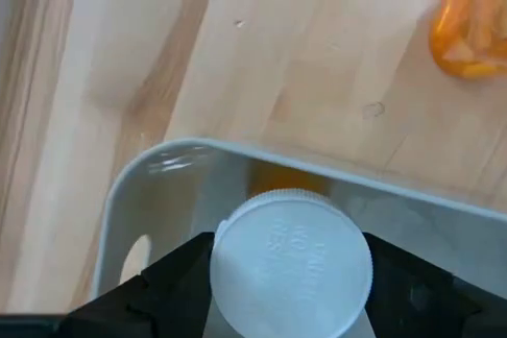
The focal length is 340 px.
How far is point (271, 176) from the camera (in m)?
0.161
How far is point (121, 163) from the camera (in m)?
0.173
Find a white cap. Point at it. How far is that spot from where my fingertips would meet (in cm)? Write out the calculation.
Where the fingertips would meet: at (291, 249), depth: about 11.0 cm
White cap: at (291, 271), depth: about 8.8 cm
Forward = object depth - fingertip depth = 8.8 - 11.0 = -2.2 cm
Right of the fingertips: about -0.2 cm
Down from the fingertips: about 0.2 cm
Total distance = sqrt(forward^2 + right^2 + down^2) = sqrt((-2.2)^2 + (-0.2)^2 + 0.2^2) = 2.2 cm
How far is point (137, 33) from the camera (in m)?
0.158
